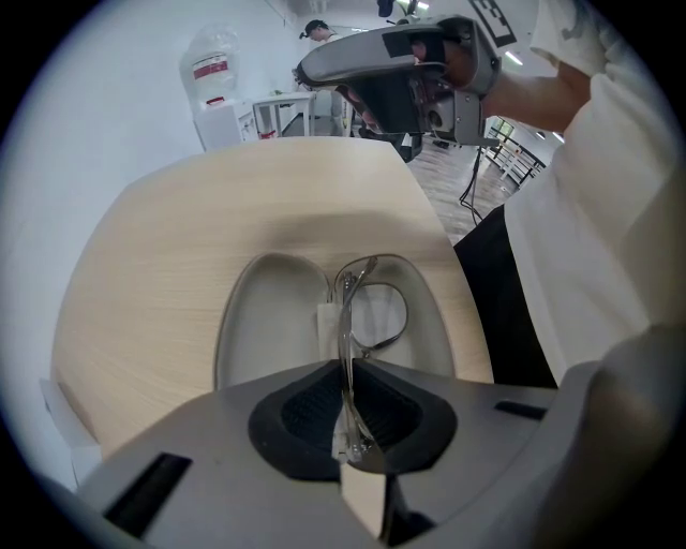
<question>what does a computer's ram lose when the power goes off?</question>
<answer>the data stored in it</answer>
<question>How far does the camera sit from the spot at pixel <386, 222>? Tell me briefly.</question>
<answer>Roughly 21.5 cm.</answer>
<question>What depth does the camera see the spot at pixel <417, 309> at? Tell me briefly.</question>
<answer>Maybe 15.8 cm.</answer>
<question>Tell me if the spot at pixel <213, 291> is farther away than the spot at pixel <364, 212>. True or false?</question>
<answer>False.</answer>
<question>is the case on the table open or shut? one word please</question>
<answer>open</answer>
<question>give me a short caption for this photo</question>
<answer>gripper handling glasses over a case</answer>
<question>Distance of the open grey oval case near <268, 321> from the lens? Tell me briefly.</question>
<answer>Roughly 14.1 cm from the viewpoint.</answer>
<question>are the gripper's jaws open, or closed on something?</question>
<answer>closed on the glasses</answer>
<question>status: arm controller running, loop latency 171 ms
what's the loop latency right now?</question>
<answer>the loop latency is 171 ms.</answer>
